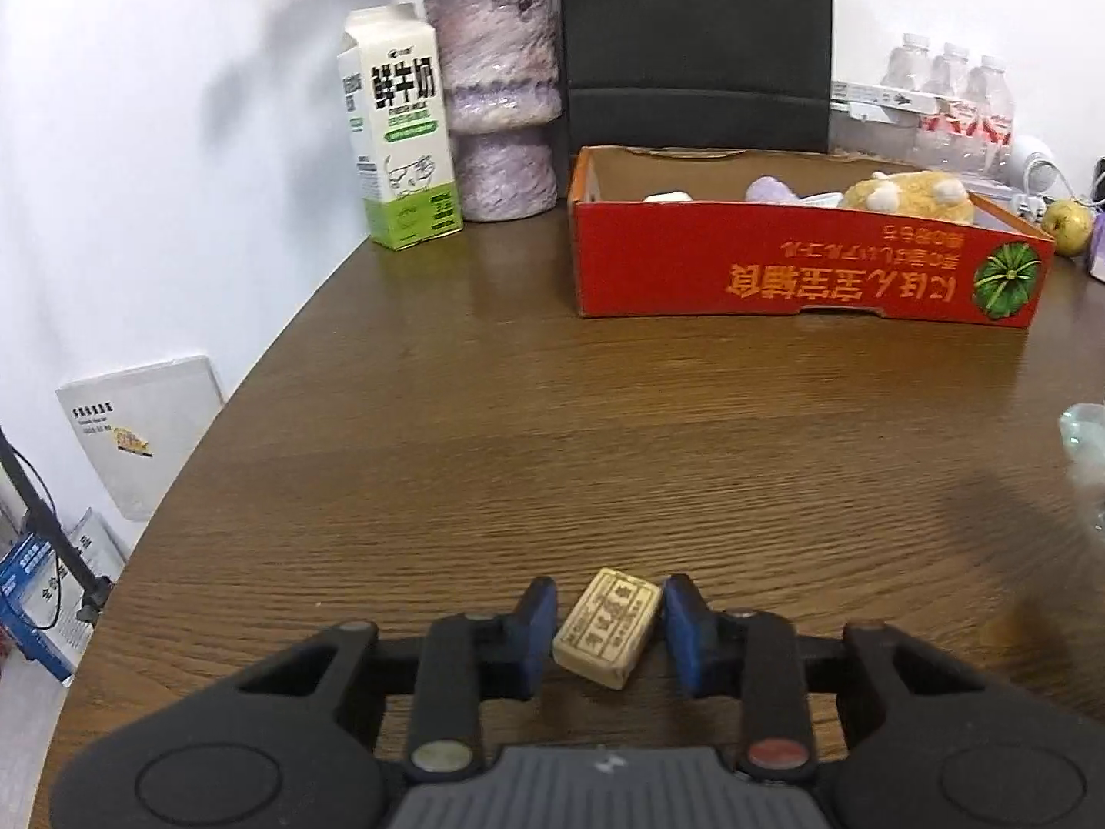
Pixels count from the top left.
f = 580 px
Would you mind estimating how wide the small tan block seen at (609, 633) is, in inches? Close to 0.9 inches.
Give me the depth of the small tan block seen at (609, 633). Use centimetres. I'd estimate 14.9 centimetres.
